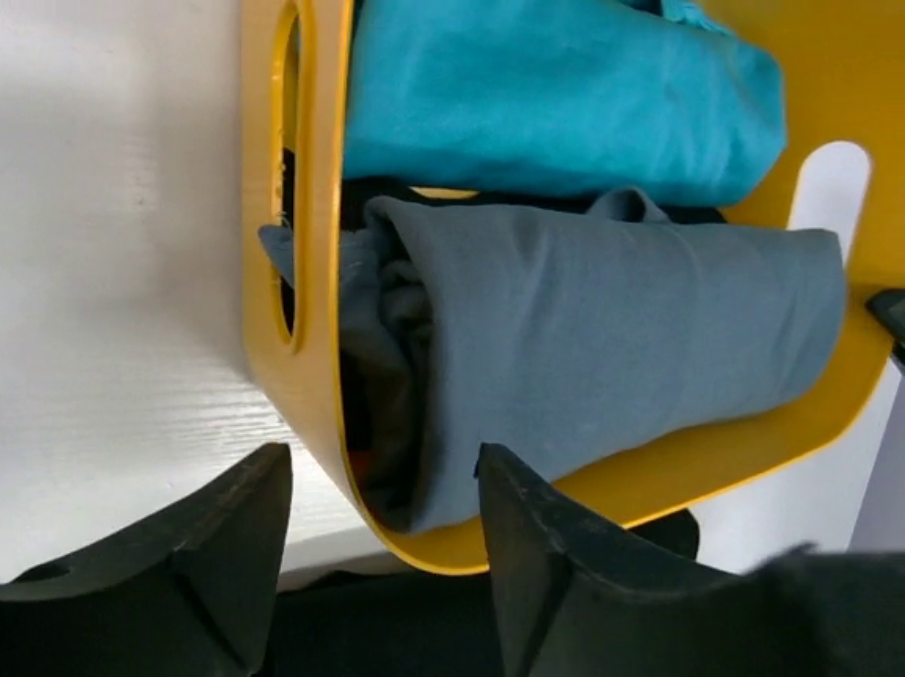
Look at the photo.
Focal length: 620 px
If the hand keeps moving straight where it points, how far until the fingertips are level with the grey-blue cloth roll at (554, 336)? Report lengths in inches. 1.8
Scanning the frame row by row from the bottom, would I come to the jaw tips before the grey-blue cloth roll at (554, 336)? yes
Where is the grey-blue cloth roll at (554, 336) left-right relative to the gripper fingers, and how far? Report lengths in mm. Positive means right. +50
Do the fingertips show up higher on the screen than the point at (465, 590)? yes
